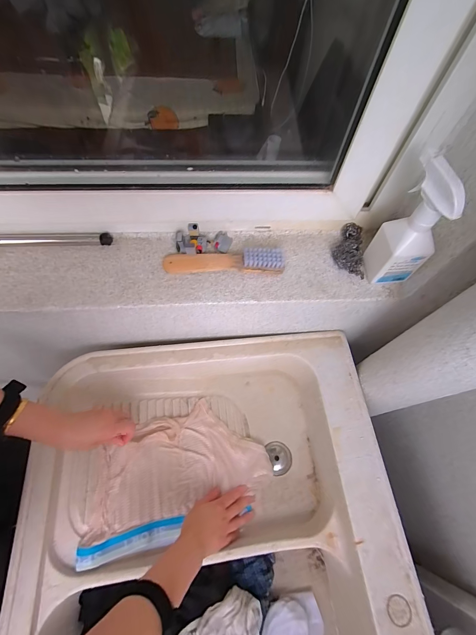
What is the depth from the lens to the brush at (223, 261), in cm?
48.5
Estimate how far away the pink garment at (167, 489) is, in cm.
53.9
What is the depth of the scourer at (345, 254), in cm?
51.2
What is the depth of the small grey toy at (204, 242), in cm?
50.2
